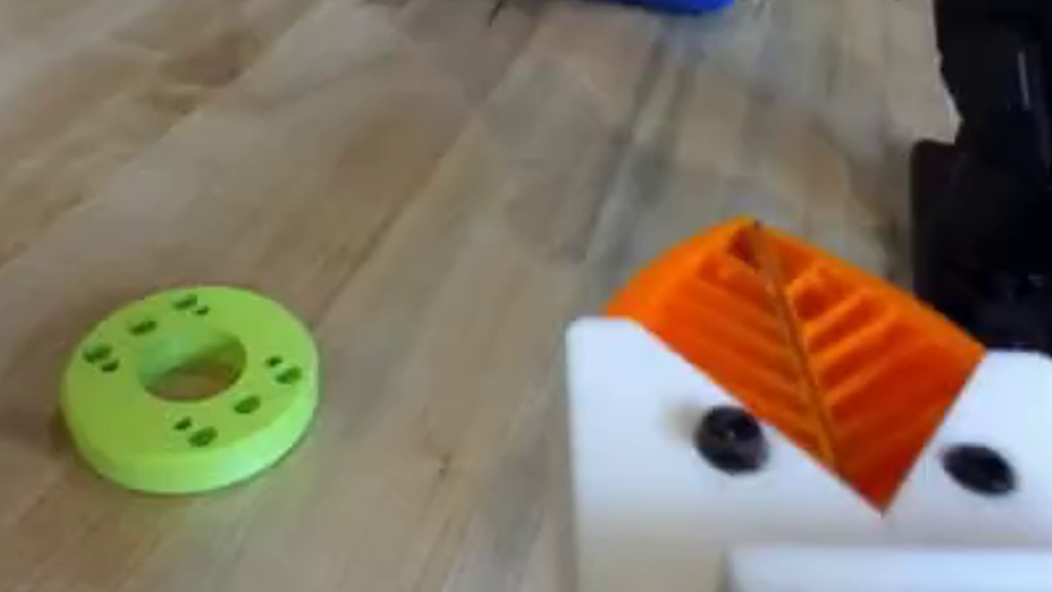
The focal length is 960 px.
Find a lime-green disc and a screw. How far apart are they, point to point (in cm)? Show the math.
Lime-green disc: at (216, 338), depth ~ 36.3 cm
Screw: at (729, 443), depth ~ 11.0 cm
Gap across the image ~ 13.9 cm
Depth gap = 36.3 - 11.0 = 25.3 cm
Distance = sqrt(gap across the image**2 + depth gap**2) = sqrt(13.9**2 + 25.3**2) = 28.9 cm
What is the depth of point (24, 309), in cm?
38.8
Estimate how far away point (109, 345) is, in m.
0.352
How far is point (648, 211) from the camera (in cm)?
49.0
